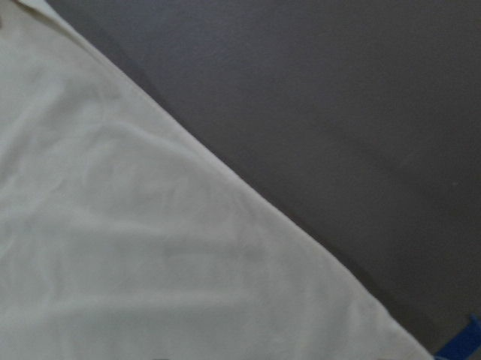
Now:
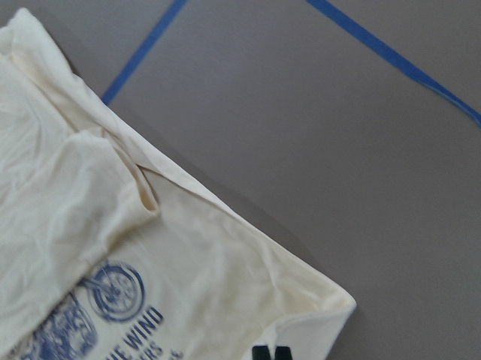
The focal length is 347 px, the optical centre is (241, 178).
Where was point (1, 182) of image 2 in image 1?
out of view
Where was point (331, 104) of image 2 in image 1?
out of view
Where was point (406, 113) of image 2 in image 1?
out of view
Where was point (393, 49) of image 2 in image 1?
out of view
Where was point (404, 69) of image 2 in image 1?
out of view
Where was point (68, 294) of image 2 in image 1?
out of view
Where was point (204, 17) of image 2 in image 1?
out of view
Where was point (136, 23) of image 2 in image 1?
out of view
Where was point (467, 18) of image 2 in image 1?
out of view
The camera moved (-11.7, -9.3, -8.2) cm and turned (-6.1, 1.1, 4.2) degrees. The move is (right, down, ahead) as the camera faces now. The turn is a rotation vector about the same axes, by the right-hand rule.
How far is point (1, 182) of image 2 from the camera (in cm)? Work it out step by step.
Match in image 1: out of view, so can't triangulate
Depth ≈ 32.4 cm
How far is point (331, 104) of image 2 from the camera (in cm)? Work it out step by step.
Match in image 1: out of view, so can't triangulate
Depth ≈ 28.1 cm
